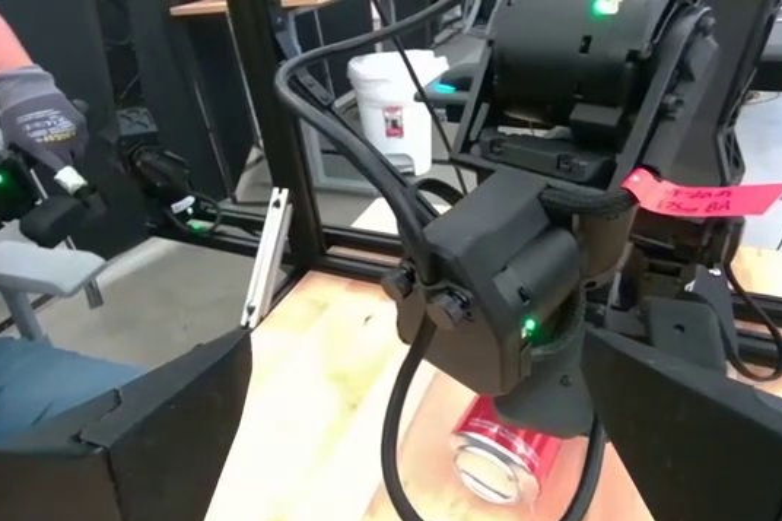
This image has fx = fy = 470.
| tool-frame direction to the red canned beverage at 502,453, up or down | down |
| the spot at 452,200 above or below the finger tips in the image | above |
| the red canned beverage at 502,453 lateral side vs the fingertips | right |
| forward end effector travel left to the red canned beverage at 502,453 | 12 cm |
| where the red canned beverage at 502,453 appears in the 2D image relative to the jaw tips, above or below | below |
